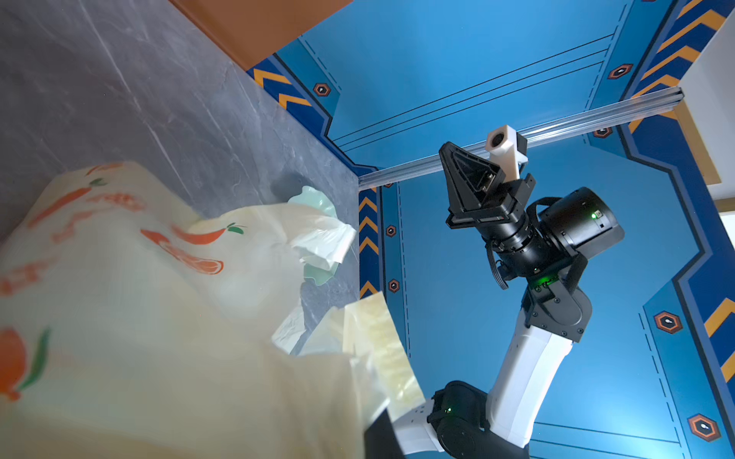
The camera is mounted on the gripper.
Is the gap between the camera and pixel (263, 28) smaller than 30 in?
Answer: yes
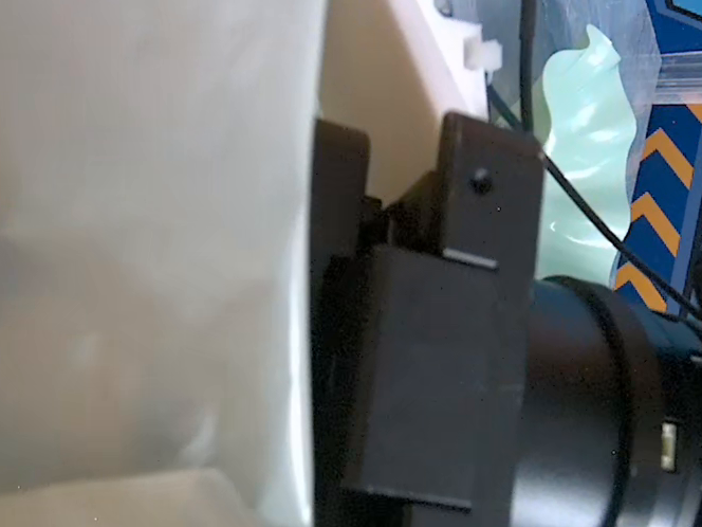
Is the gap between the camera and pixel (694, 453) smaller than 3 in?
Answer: no
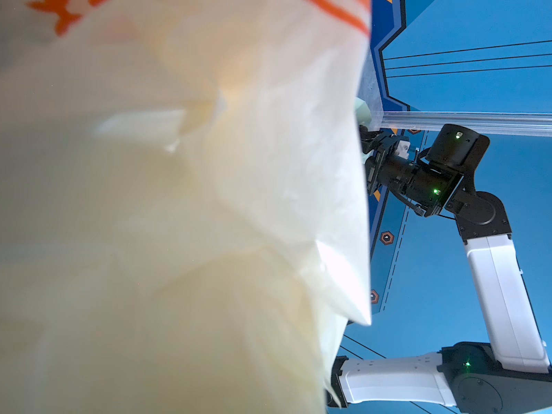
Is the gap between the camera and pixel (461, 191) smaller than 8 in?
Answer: no
